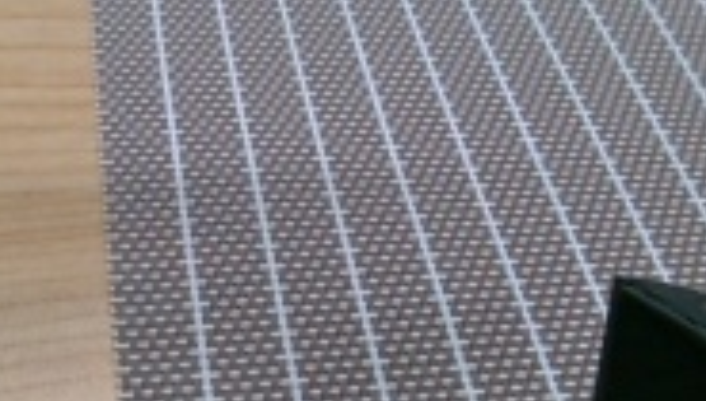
<question>nearer the camera? the striped placemat at (517, 101) or pixel (238, 219)</question>
<answer>pixel (238, 219)</answer>
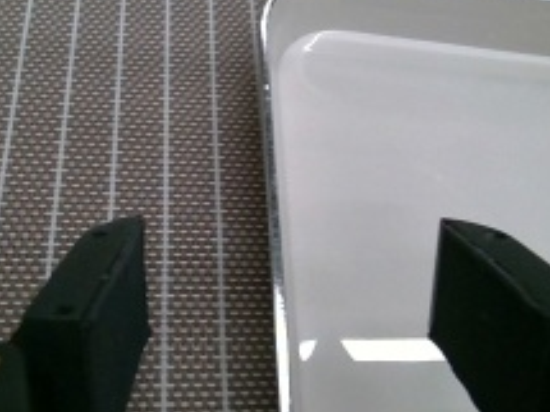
<question>nearer the camera? pixel (346, 193) or the tray at (495, 113)</question>
<answer>pixel (346, 193)</answer>
